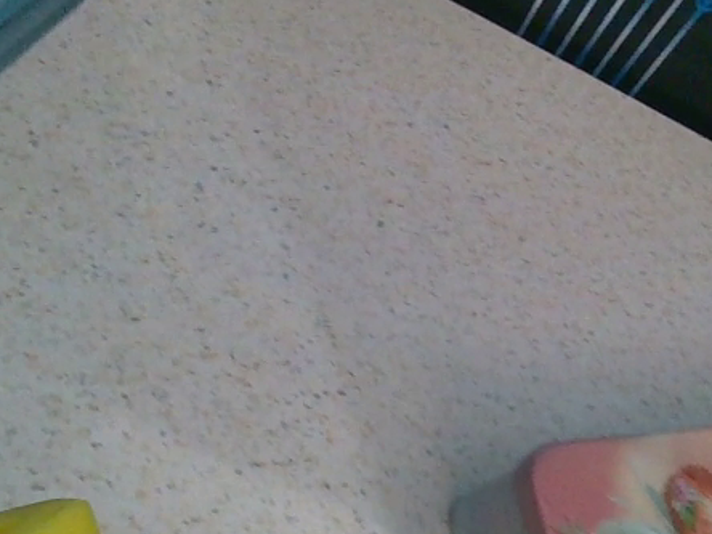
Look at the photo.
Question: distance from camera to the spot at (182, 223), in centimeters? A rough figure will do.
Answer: 34 centimeters

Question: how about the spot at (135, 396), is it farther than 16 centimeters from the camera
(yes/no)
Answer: Yes

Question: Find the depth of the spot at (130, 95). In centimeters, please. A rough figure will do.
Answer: 37 centimeters

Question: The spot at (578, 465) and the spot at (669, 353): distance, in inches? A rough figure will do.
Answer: 8 inches

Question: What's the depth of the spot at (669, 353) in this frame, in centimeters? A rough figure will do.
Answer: 38 centimeters

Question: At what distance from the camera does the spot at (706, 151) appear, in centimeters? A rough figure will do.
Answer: 51 centimeters

